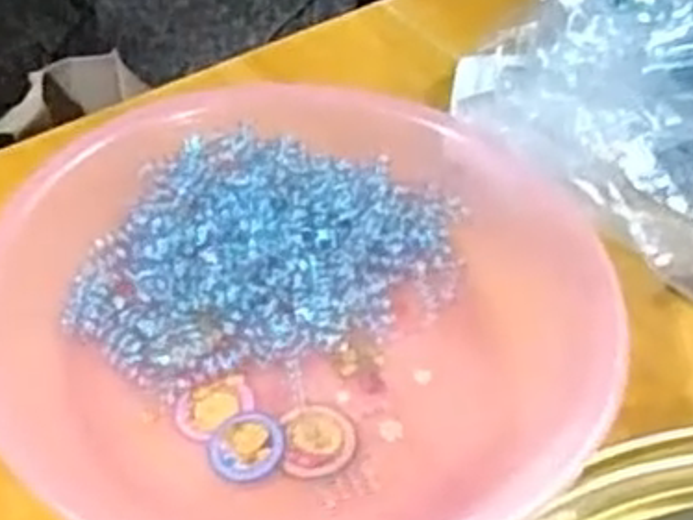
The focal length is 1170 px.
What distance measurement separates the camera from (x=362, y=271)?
1.305ft

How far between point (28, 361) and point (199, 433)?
0.186 ft

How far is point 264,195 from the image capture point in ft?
1.32

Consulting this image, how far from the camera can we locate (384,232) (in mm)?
403

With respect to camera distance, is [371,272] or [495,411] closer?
[495,411]

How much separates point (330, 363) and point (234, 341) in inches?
1.23

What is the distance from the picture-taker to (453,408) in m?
0.37

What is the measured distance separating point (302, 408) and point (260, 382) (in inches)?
0.63

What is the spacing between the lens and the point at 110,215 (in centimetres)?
40.0

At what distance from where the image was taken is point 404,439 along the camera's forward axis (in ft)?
1.18

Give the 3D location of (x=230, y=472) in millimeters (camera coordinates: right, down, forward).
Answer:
(-35, 63, 351)

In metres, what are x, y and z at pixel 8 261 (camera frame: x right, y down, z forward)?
(-0.108, 0.001, 0.369)

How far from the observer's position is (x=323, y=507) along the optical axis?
0.34m

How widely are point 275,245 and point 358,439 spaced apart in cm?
7.2

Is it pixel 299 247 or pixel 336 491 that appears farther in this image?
pixel 299 247

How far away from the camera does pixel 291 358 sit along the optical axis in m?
0.38

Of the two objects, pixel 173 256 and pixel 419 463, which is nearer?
pixel 419 463

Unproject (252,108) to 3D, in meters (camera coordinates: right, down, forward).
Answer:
(-0.034, -0.056, 0.425)

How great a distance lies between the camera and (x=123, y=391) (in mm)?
364

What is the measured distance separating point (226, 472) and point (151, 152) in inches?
4.83

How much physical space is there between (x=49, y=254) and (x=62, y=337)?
0.03 m
